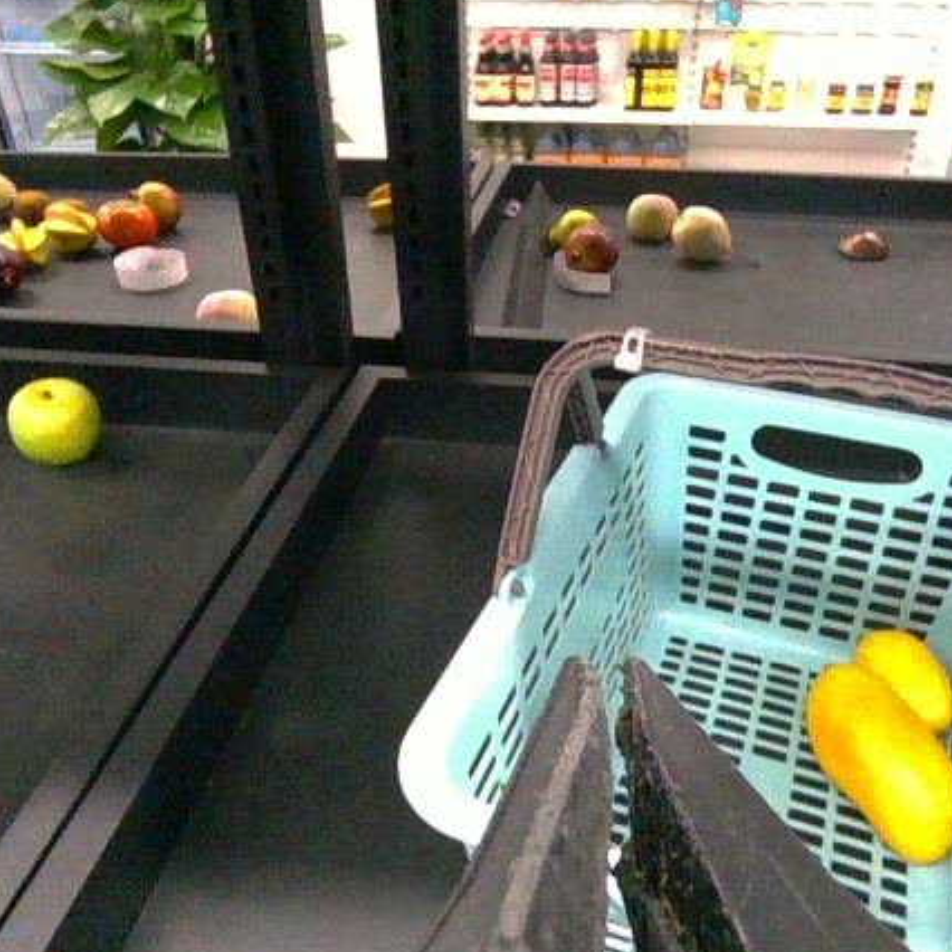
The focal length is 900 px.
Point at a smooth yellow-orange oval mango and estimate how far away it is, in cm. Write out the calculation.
Location: (870, 740)
Endpoints: (848, 795), (926, 728)
Apparent span = √((926 − 848)² + (795 − 728)²) = 103 px
True span ≈ 6.1 cm
Depth = focal length × true span ÷ apparent span = 900 × 6.1 ÷ 103 = 53.3 cm
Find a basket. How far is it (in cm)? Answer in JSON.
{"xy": [743, 528], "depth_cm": 62.5}
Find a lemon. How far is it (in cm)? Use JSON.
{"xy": [890, 653], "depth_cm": 58.5}
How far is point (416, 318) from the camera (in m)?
0.887
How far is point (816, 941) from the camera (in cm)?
6.1
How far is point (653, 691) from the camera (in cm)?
9.2
